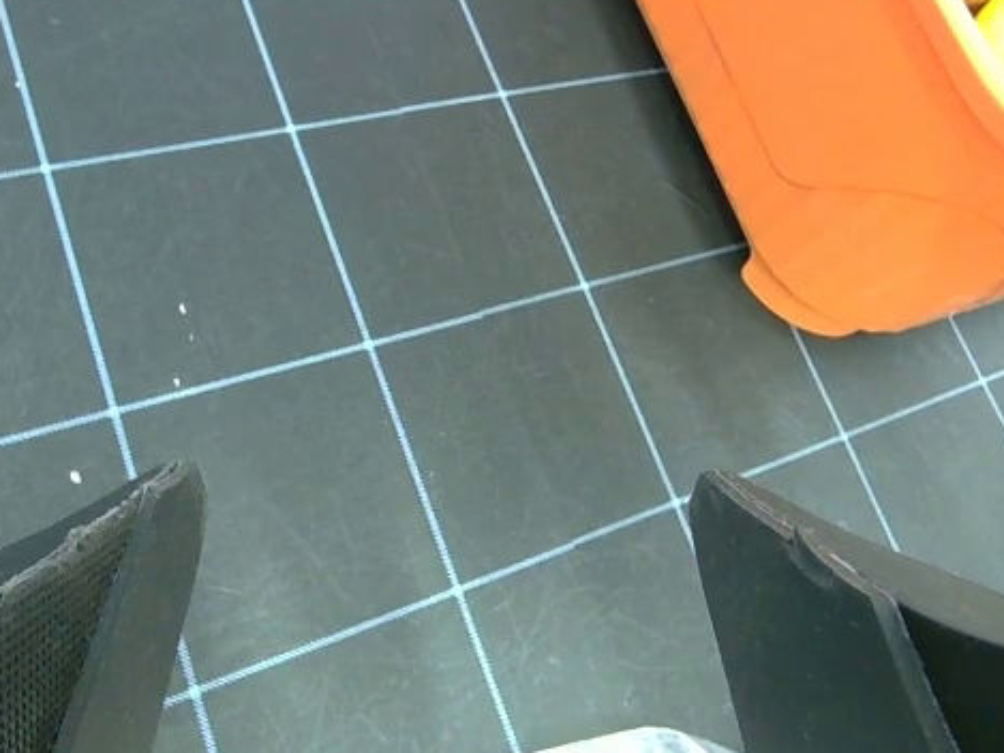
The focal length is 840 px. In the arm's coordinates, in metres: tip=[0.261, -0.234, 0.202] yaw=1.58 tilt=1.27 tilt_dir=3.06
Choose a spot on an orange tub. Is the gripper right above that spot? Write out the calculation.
Orange tub: pixel (904, 193)
Spot straight below the gripper: (317, 609)
Error right in the picture ≈ 0.198 m
Error up in the picture ≈ 0.146 m
Picture right, in the arm's axes = (cos(yaw), sin(yaw)) = (cos(1.58), sin(1.58)) = (-0.009, 1.000)
Picture up, in the arm's axes = (-sin(yaw), cos(yaw)) = (-1.000, -0.009)
Move = error right * picture right + error up * picture up = 0.198 * (-0.009, 1.000) + 0.146 * (-1.000, -0.009) = (-0.148, 0.197) m
Goal = tip + move = (0.261, -0.234) + (-0.148, 0.197) = (0.113, -0.037) m
Distance to move = sqrt((-0.148)^2 + 0.197^2) = 0.246 m
Lined up (within 0.02 m)? 0.246 >= 0.02, so no
